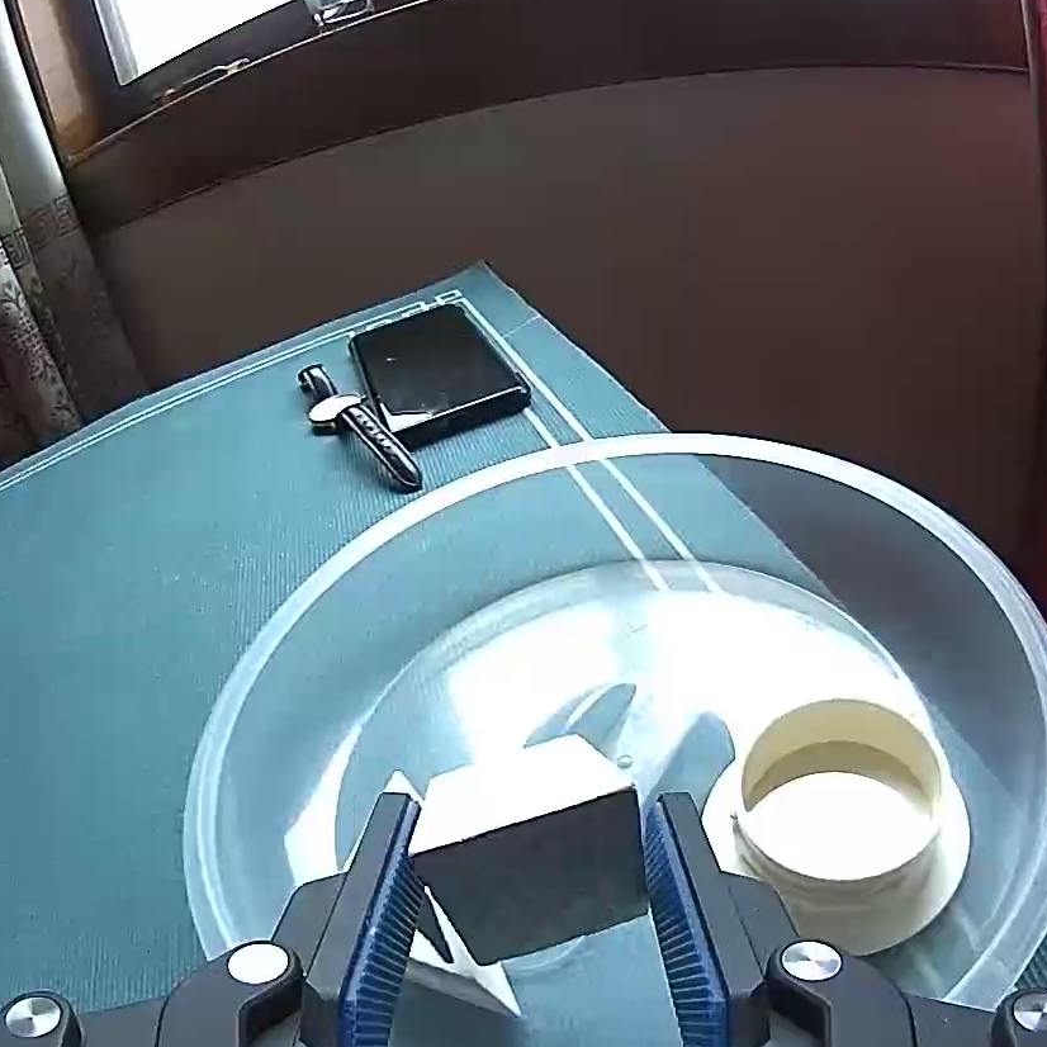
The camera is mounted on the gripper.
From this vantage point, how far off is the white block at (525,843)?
0.098 m
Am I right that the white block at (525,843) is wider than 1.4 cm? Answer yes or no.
Yes
